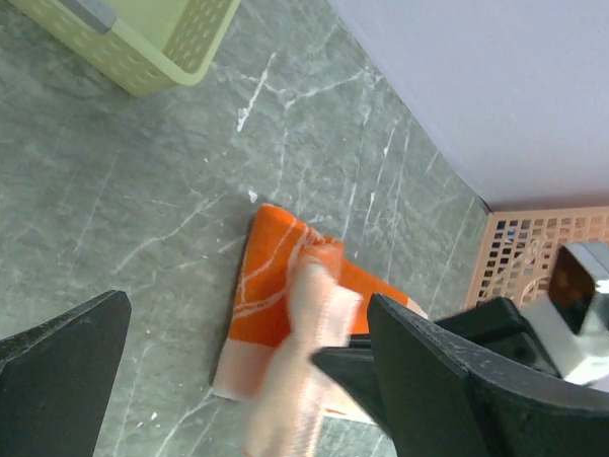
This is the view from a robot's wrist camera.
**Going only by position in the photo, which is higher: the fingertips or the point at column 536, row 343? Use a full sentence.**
The fingertips are higher in the photo.

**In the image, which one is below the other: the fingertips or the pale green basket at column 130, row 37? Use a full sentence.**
The fingertips appear below the pale green basket at column 130, row 37 in the image.

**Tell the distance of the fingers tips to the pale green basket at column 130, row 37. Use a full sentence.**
The gap from the gripper tips to the pale green basket at column 130, row 37 is around 0.201m.

